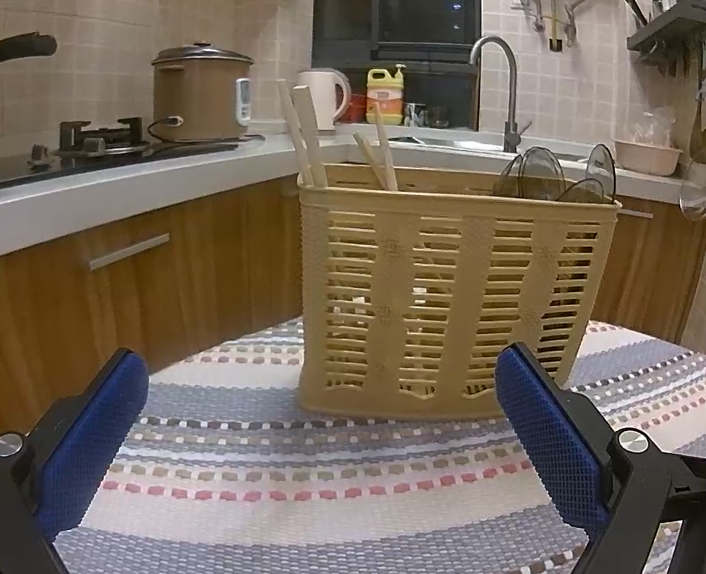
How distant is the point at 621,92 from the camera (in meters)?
1.233

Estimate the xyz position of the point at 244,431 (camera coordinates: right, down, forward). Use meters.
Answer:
(-0.065, 0.091, 0.256)

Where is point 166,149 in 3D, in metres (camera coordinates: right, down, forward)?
(-0.354, -0.255, 0.744)

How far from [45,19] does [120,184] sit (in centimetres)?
73.5

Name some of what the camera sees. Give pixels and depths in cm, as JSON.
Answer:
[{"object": "beige slotted plastic basket", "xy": [457, 285], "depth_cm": 23.6}, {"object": "rice cooker", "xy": [198, 92], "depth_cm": 93.2}, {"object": "striped woven tablecloth", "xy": [323, 506], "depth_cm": 21.0}, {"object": "kitchen counter", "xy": [38, 200], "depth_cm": 35.0}, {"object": "spatula handle", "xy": [308, 134], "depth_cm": 20.4}]

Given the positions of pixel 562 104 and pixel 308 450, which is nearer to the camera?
pixel 308 450

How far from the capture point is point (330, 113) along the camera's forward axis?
1.475 metres

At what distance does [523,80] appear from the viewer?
1.403 meters

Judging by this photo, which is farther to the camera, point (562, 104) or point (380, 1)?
point (380, 1)

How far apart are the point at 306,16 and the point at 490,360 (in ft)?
5.634

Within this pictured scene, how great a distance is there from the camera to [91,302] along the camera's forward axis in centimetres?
46.9

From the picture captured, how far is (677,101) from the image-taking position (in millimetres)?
959

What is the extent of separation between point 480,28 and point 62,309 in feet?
5.301

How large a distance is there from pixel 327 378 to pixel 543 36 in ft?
5.217

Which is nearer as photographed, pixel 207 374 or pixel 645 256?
pixel 207 374

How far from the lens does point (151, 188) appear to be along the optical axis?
0.500m

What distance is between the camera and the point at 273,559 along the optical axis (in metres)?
0.177

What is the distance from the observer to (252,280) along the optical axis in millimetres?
822
